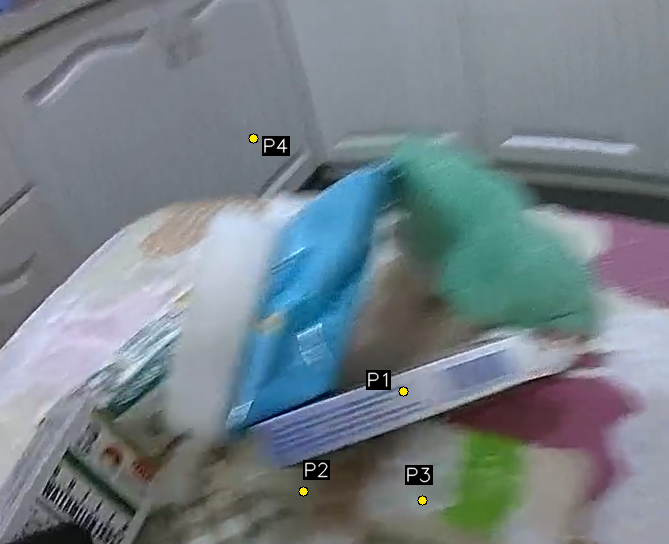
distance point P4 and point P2 122.2 centimetres
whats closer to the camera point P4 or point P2 point P2
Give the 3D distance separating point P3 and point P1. 4.0 centimetres
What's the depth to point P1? 20.4 centimetres
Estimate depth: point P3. 18.5 centimetres
